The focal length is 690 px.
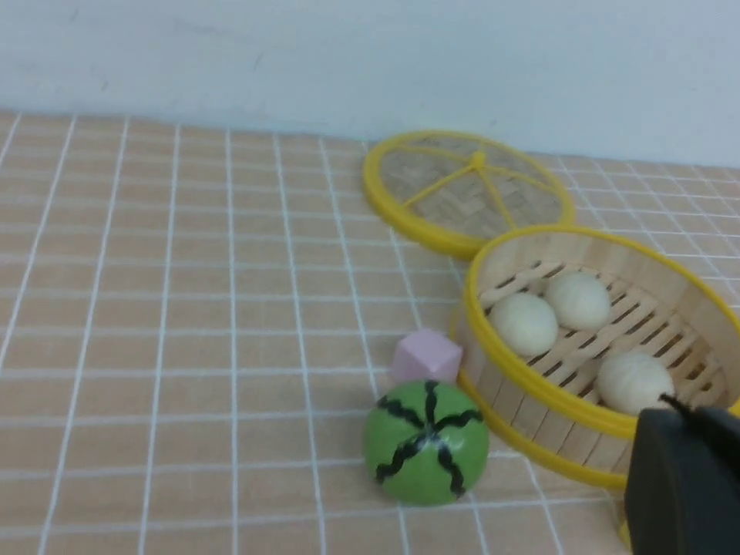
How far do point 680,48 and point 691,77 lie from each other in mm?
44

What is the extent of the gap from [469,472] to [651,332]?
25.0cm

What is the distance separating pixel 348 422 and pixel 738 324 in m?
0.307

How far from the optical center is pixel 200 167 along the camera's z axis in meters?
0.673

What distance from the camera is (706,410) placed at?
0.109m

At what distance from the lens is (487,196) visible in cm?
67.3

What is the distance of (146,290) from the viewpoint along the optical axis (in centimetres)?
53.2

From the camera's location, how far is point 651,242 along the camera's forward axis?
2.338 feet

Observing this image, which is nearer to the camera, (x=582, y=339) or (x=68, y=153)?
(x=582, y=339)

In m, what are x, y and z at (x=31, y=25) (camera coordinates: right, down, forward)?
(-0.305, -0.228, 0.653)

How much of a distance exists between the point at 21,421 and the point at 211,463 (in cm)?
11.4

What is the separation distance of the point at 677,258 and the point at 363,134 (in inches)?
14.15

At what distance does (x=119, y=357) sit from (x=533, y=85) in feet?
1.734

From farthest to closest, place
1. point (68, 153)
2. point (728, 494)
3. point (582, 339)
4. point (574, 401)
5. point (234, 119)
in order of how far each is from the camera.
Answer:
point (234, 119) > point (68, 153) > point (582, 339) > point (574, 401) > point (728, 494)

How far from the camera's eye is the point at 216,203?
63.4cm

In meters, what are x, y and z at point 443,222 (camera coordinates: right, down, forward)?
(0.068, -0.051, 0.643)

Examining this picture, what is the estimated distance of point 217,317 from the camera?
0.521 meters

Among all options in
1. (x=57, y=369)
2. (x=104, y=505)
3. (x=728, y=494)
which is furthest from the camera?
(x=57, y=369)

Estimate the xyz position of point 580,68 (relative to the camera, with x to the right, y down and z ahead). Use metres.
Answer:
(0.233, -0.233, 0.766)

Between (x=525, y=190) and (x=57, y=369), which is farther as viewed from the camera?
(x=525, y=190)

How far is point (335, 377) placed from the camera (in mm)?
496

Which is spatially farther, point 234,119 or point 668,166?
point 668,166

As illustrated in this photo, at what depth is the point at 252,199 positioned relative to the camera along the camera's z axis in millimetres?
650
